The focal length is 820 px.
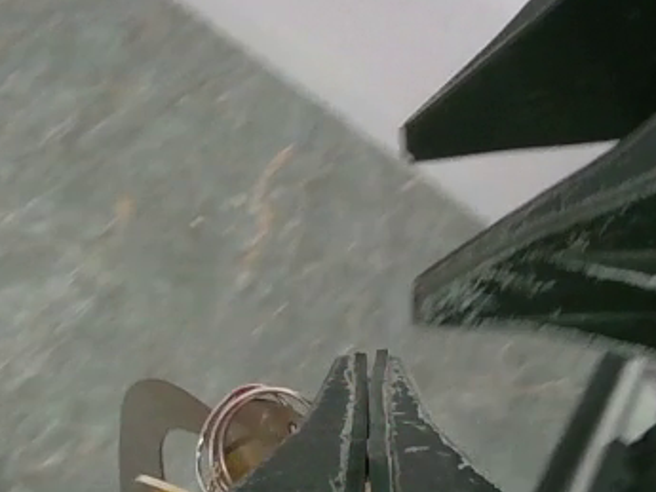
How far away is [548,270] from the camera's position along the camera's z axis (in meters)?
0.190

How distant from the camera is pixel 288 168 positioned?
737mm

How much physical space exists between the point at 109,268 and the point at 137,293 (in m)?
0.028

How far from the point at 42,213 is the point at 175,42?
0.911 feet

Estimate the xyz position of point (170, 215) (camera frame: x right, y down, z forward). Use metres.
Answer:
(-0.121, -0.023, 0.645)

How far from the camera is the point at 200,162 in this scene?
70.0 centimetres

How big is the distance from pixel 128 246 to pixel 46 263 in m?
0.060

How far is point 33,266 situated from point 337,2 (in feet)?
1.381

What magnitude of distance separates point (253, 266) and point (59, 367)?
0.172 metres

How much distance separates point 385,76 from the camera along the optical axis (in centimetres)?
83.7

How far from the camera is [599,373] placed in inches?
27.36

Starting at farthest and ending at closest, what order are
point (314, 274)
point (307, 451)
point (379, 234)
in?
1. point (379, 234)
2. point (314, 274)
3. point (307, 451)

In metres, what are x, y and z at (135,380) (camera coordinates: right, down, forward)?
(-0.122, 0.087, 0.531)

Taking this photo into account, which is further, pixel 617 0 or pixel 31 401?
pixel 31 401

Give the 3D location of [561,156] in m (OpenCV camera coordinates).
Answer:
(0.221, -0.084, 0.766)

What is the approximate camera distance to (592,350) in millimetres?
710

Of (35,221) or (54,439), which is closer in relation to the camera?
(54,439)

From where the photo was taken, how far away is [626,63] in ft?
0.768

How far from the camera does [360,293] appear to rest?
659 millimetres

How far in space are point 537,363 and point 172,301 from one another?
0.303m

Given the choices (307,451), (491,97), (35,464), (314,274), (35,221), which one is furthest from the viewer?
(314,274)

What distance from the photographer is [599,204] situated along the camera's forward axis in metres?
0.172

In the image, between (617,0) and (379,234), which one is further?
(379,234)
